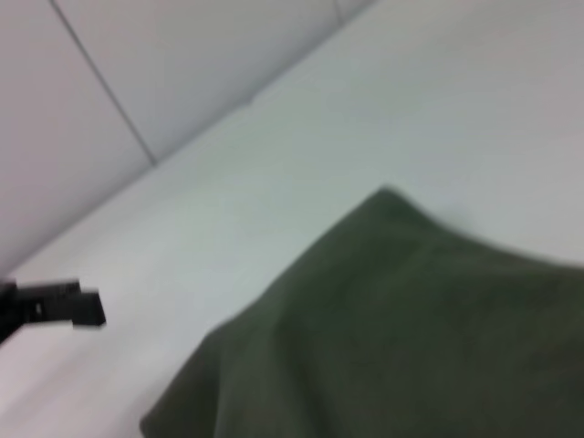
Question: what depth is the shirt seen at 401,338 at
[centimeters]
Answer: Approximately 28.8 cm.

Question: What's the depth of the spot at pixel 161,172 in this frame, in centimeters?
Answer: Approximately 76.1 cm.

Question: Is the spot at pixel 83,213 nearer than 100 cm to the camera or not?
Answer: Yes.

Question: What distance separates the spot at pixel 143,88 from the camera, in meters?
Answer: Approximately 0.771 m.

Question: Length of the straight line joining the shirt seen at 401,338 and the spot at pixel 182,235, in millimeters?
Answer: Approximately 344 mm.

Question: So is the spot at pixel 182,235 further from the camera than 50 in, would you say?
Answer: No.

